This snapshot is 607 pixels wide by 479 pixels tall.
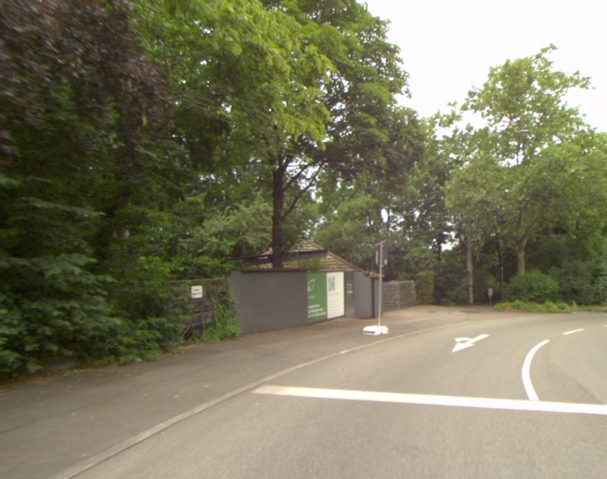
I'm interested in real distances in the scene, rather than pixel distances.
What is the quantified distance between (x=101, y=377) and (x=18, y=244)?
8.81 feet

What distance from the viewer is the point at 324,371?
9.09 meters

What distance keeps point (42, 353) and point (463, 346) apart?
10641 mm

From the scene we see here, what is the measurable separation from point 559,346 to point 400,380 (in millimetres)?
8371

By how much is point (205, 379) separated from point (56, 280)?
9.17 ft

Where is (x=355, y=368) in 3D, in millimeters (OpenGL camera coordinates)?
(1096, -2585, -9364)

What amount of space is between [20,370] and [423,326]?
15.3m

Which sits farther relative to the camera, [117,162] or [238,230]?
[238,230]

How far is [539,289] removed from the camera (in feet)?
93.9

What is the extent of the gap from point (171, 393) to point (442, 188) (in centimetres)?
3176

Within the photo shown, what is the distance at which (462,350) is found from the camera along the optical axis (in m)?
12.6

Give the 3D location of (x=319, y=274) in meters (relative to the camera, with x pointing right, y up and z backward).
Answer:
(0.79, -1.40, -18.72)

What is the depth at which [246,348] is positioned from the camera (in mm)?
12152

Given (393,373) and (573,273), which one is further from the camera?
(573,273)

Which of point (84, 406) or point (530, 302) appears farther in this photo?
point (530, 302)

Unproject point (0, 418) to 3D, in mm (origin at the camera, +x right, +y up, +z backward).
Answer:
(-3537, -2174, -6219)

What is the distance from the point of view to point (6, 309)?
7.14 meters

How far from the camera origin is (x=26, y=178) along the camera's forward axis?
26.6 feet

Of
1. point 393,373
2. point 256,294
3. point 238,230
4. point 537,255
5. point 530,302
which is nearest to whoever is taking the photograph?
point 393,373

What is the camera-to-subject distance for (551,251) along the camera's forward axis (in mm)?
33988

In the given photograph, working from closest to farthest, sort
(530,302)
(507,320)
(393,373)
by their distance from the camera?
(393,373) → (507,320) → (530,302)

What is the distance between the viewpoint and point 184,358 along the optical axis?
10.5 metres

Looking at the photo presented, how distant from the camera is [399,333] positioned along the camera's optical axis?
1672 cm
